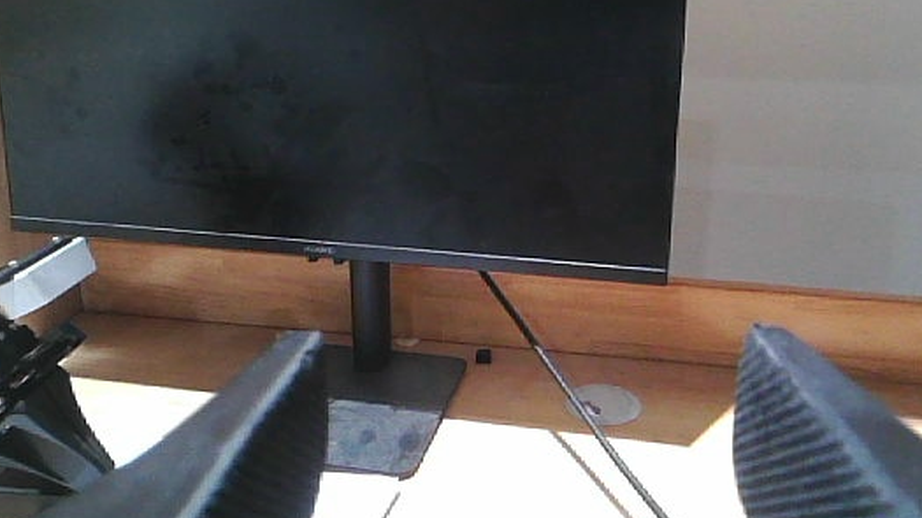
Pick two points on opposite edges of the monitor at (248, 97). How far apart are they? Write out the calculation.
True span ≈ 54.0 cm
Edge pixels: (0, 97), (679, 99)
Span in pixels = √((679 − 0)² + (99 − 97)²) = 679 px
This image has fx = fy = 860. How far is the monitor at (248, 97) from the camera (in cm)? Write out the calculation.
Distance = focal length × true span / span in pixels = 860 × 54.0 / 679 = 68.4 cm
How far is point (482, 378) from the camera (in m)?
0.829
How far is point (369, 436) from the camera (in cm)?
71.5
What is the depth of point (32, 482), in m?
0.550
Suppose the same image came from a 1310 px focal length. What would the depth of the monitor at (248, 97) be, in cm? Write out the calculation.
Distance = focal length × true span / span in pixels = 1310 × 54.0 / 679 = 104.2 cm
